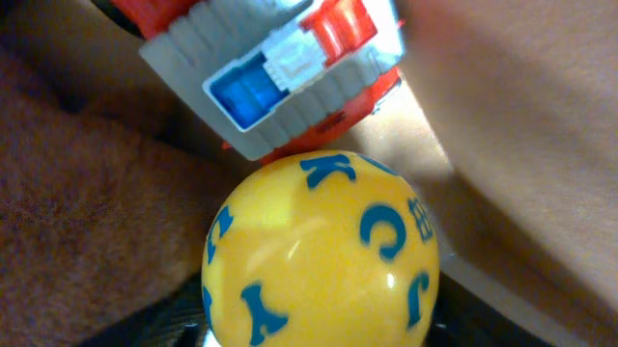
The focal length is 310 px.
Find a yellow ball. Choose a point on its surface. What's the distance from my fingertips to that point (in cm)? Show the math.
Where the fingertips would meet: at (308, 284), depth ≈ 9.5 cm
Yellow ball: at (321, 270), depth ≈ 6.2 cm
Forward = object depth - fingertip depth = 6.2 - 9.5 = -3.3 cm
Right of the fingertips ≈ 0.3 cm
Down from the fingertips ≈ -1.4 cm
Total distance = √(forward² + right² + down²) = √((-3.3)² + 0.3² + (-1.4)²) = 3.6 cm
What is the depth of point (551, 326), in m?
0.10
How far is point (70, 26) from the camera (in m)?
0.10
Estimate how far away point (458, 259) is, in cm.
14.1
